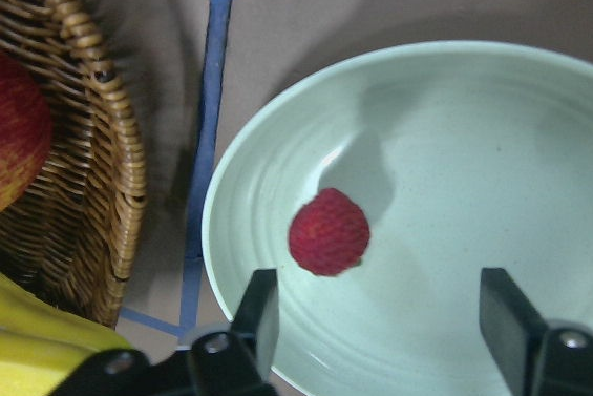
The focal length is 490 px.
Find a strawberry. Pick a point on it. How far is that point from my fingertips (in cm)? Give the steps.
Where the fingertips would meet: at (379, 290), depth ~ 15.9 cm
Strawberry: at (330, 234), depth ~ 17.9 cm
Forward = object depth - fingertip depth = 17.9 - 15.9 = 2.0 cm
Right of the fingertips ~ -1.7 cm
Down from the fingertips ~ -1.5 cm
Total distance = sqrt(forward**2 + right**2 + down**2) = sqrt(2.0**2 + (-1.7)**2 + (-1.5)**2) = 3.0 cm
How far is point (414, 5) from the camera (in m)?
0.159
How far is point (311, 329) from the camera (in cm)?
23.7
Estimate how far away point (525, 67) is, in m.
0.142
